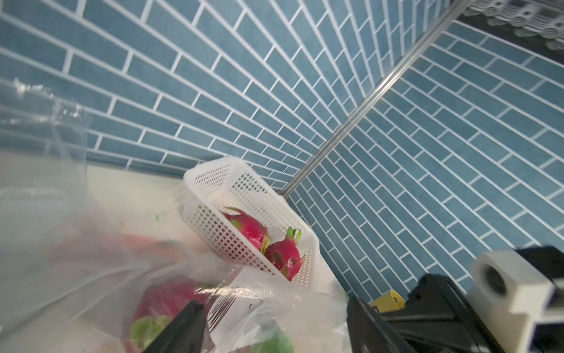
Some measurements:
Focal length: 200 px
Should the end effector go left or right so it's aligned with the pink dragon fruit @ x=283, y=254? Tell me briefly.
To grasp the pink dragon fruit @ x=283, y=254, the jaws have to slide right.
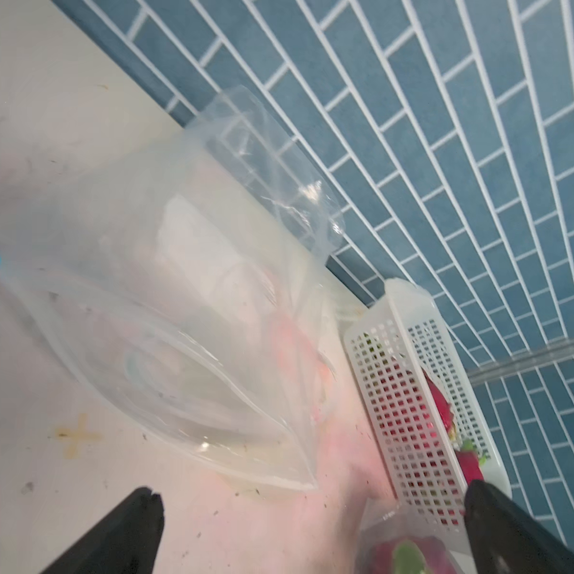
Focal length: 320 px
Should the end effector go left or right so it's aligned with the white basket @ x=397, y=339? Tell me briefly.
To grasp the white basket @ x=397, y=339, the jaws have to slide right.
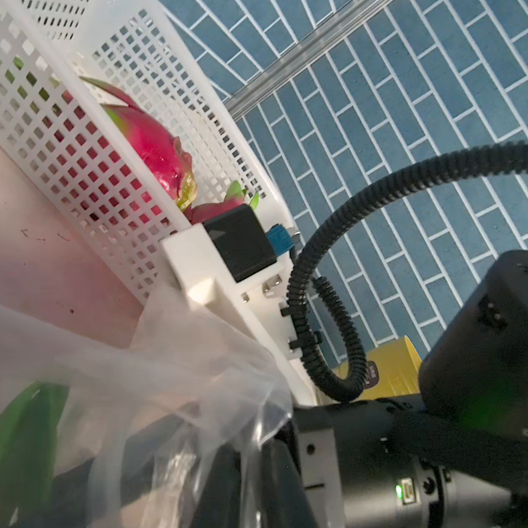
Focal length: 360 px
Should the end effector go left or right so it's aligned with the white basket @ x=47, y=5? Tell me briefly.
To grasp the white basket @ x=47, y=5, the jaws have to slide left.
